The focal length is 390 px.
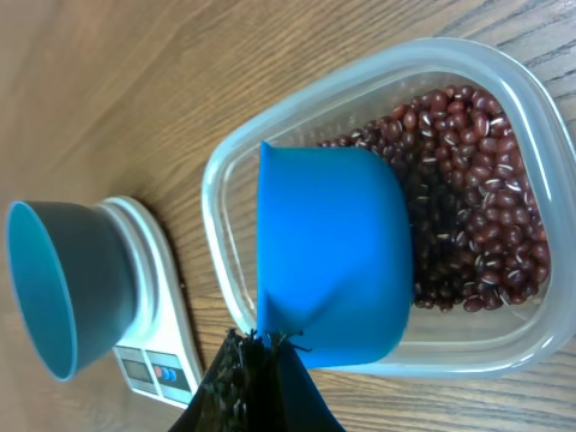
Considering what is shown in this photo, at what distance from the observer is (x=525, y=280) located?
14.1 cm

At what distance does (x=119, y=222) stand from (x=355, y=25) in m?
0.258

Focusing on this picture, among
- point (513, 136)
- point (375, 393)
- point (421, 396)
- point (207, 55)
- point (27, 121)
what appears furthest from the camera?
point (27, 121)

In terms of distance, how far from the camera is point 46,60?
495 mm

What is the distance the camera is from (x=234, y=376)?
0.071 m

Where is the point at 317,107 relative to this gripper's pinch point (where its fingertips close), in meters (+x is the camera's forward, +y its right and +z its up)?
(0.061, 0.017, 0.078)

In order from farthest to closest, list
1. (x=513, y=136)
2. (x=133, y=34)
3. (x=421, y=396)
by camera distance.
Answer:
(x=133, y=34) → (x=421, y=396) → (x=513, y=136)

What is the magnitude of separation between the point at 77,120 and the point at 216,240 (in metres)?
0.361

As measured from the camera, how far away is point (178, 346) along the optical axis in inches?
13.85

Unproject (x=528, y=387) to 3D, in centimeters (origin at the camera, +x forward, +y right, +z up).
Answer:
(18.9, 11.3, -8.1)

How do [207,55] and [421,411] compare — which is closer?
[421,411]

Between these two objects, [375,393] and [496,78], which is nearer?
[496,78]

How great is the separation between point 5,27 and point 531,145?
59.6 cm

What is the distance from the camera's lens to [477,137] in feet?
0.480

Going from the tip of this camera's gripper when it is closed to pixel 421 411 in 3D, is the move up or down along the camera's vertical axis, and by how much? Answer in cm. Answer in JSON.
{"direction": "down", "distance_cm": 7.8}

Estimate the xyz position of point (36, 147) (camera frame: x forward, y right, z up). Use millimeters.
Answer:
(572, -384, 106)

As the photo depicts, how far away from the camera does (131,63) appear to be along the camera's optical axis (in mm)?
363

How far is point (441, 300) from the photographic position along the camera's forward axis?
0.170m

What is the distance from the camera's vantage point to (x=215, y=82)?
29.2 cm

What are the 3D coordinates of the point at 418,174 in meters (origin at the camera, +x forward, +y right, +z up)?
(0.172, 0.056, 0.018)

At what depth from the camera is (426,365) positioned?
0.143 metres

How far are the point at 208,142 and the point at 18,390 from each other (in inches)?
39.92

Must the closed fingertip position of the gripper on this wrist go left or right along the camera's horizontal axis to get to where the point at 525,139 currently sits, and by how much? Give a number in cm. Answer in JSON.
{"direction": "right", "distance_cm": 7.1}

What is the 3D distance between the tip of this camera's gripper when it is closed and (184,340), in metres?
0.283

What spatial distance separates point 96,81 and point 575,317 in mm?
454

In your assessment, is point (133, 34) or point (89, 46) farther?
point (89, 46)

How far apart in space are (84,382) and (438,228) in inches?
25.21
